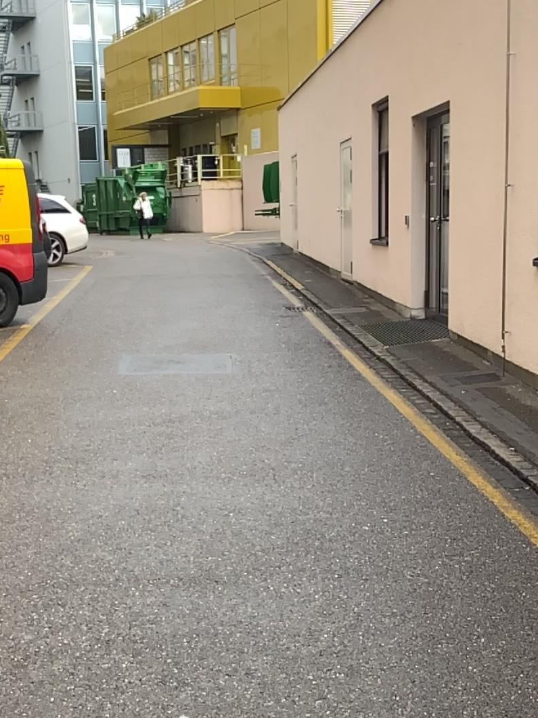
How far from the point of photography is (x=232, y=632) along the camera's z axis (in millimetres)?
3770

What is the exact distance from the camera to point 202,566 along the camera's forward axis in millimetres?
4364

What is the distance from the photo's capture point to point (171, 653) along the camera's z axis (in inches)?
142

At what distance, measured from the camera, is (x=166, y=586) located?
4.15 meters

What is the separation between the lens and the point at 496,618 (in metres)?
3.97

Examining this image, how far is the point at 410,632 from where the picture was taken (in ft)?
12.5

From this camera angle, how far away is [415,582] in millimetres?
4299
